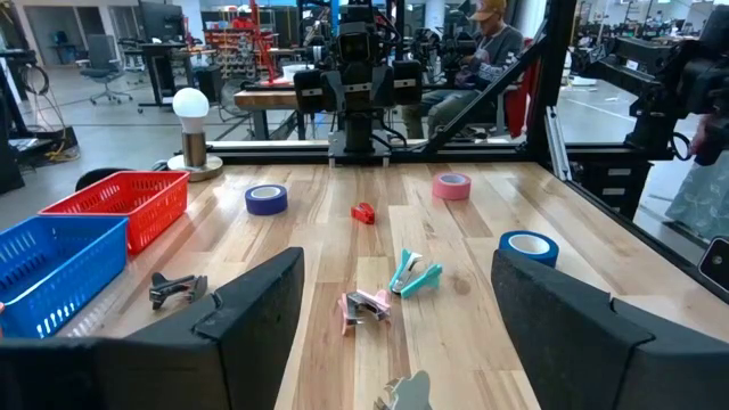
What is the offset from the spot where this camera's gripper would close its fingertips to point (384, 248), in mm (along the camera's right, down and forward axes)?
(11, 30, 348)

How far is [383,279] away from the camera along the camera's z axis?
399 millimetres

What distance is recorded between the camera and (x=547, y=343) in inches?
3.18

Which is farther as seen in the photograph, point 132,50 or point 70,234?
point 132,50

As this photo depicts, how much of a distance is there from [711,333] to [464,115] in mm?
505

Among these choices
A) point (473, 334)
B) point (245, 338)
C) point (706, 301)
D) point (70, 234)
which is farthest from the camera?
point (70, 234)

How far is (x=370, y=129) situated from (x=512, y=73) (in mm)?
286

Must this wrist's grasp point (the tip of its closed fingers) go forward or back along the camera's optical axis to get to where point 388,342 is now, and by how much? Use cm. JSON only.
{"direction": "forward", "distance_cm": 20.9}

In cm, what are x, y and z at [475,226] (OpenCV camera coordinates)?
(14.9, 2.3, 50.8)

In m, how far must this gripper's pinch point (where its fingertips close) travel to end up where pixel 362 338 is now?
0.234

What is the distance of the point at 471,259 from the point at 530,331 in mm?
358

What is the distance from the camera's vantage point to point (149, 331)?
0.199ft

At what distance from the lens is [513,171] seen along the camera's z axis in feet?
2.301

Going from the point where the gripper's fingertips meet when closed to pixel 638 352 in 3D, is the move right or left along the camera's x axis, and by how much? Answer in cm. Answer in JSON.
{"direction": "right", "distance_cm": 3.2}

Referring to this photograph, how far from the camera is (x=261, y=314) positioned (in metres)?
0.074

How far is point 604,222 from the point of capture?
0.510 metres

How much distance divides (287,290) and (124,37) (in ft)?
17.235

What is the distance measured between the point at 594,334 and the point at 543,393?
2.5cm

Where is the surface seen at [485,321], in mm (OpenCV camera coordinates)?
(109, 104, 339)

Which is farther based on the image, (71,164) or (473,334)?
(71,164)

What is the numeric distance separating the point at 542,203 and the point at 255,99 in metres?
1.132

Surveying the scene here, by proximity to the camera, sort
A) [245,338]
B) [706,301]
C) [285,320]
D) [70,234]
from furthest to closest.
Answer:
[70,234], [706,301], [285,320], [245,338]

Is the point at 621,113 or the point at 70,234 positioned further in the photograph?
the point at 621,113

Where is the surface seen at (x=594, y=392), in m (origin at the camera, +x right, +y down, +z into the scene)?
(0.042, 0.034, 0.067)

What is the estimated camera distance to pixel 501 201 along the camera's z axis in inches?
22.91

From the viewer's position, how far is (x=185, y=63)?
3894 millimetres

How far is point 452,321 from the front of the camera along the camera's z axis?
0.340m
